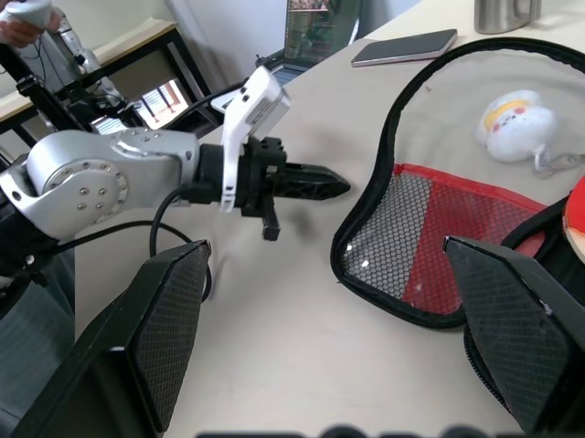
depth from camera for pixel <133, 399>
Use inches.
2.5
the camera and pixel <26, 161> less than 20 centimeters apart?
No.
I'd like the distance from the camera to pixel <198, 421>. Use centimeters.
25.7
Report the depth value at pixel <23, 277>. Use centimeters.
28.2
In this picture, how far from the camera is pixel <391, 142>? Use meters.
0.305
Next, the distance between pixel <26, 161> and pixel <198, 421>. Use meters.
0.226
